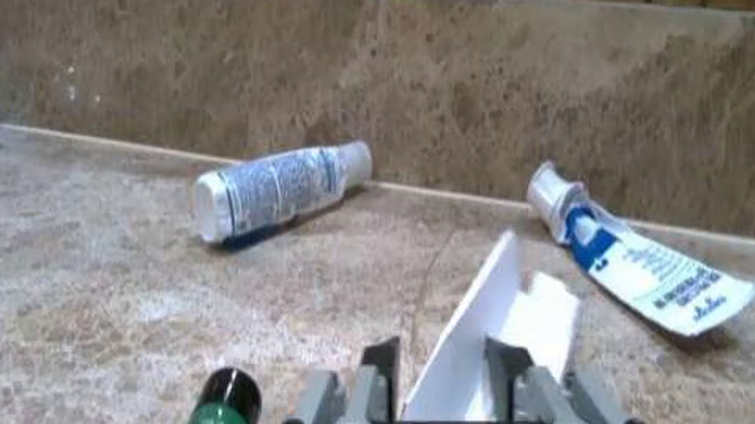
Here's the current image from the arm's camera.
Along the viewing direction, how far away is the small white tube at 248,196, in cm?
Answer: about 33.2 cm
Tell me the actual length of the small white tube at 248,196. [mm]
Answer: about 139 mm
